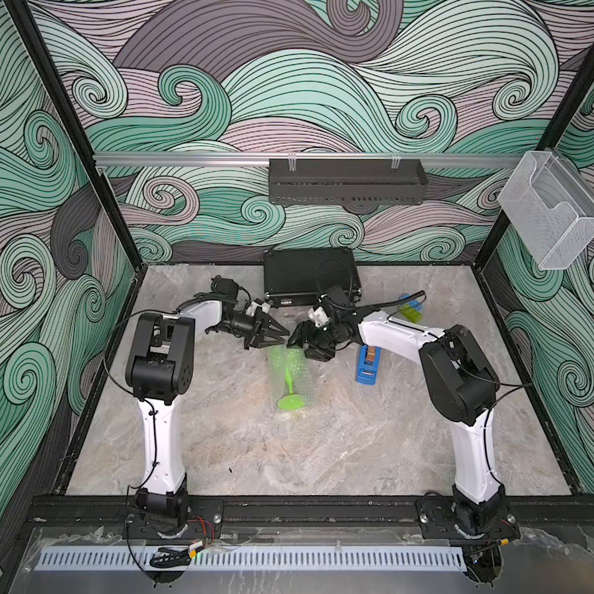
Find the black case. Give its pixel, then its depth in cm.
(312, 284), 81.6 cm
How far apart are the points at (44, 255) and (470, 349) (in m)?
0.90
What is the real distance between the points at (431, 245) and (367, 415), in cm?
64.7
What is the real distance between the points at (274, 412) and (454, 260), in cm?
84.0
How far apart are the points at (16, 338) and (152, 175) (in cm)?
54.8
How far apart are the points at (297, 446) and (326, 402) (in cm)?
13.2
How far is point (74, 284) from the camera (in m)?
0.94
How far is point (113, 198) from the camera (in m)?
1.08
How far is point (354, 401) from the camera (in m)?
0.92
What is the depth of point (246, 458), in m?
0.84
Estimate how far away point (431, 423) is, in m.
0.88
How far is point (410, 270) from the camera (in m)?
1.23
